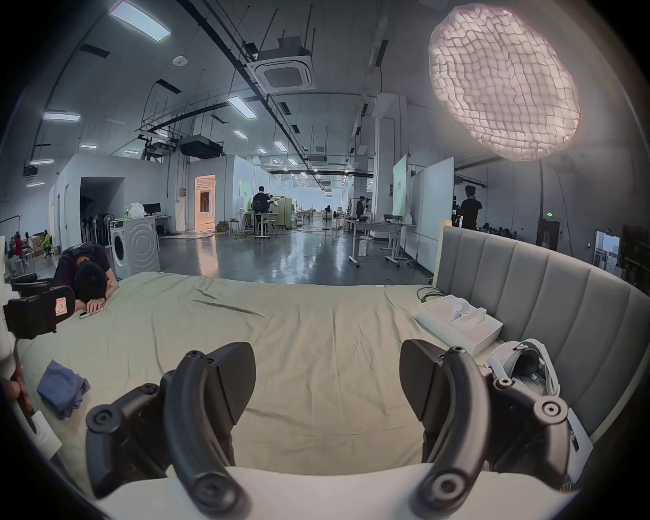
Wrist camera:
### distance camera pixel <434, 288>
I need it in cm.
97cm

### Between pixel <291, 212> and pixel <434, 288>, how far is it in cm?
624cm

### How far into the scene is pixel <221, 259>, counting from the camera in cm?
332cm

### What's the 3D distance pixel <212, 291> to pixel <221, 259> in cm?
285cm

